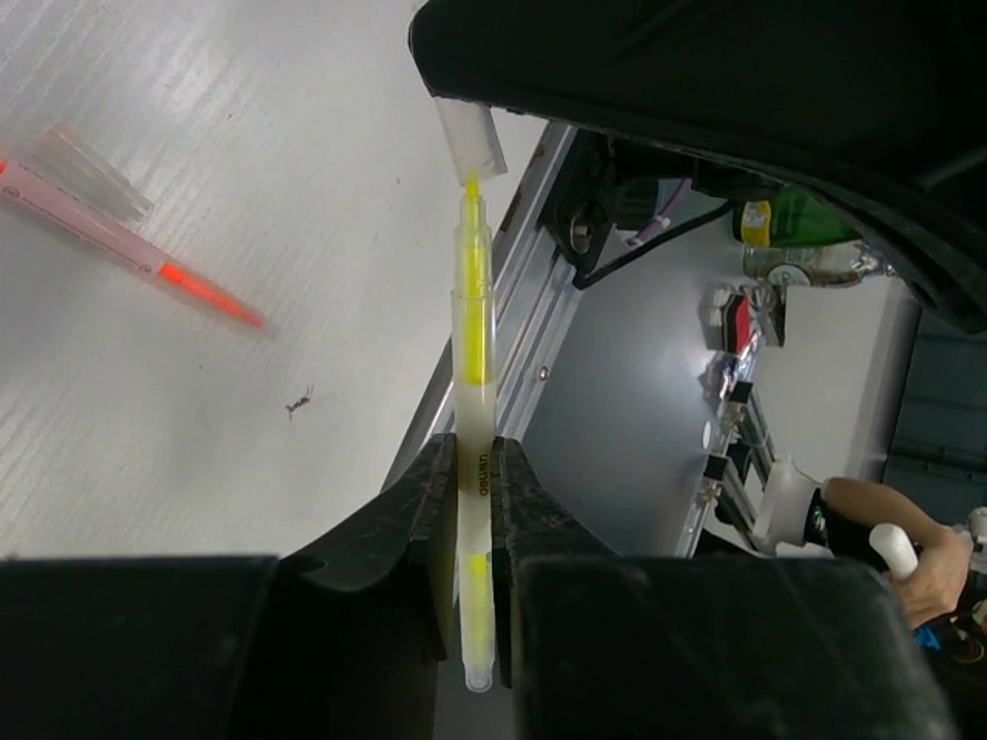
The pale translucent cap @ 70,162 is approximately 1.4 cm in width.
Taking depth into account, the pale translucent cap @ 70,162 and the yellow pen @ 474,384 are 14.9 cm apart.
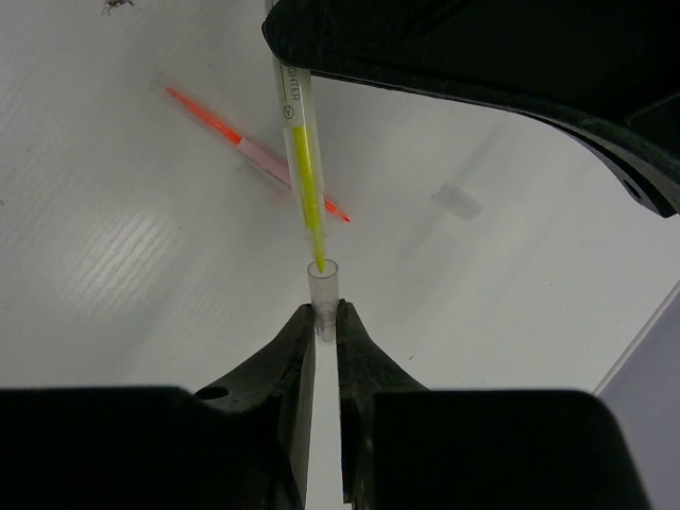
Taking depth into account, the yellow pen @ 293,80 and the pen cap @ 324,289 are 6.2 cm apart.
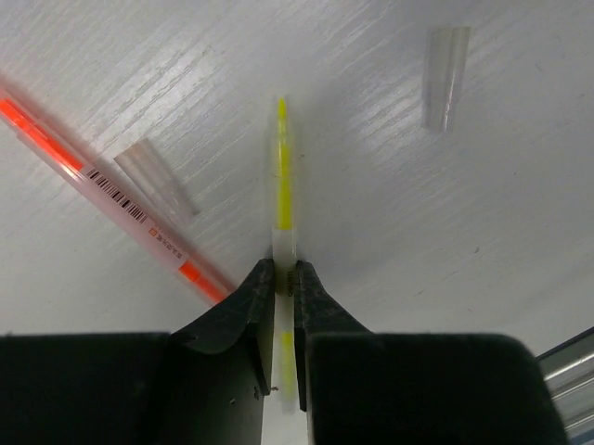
Taking depth into account, the yellow pen @ 283,224 and the small cap @ 141,162 are 5.6 cm apart.
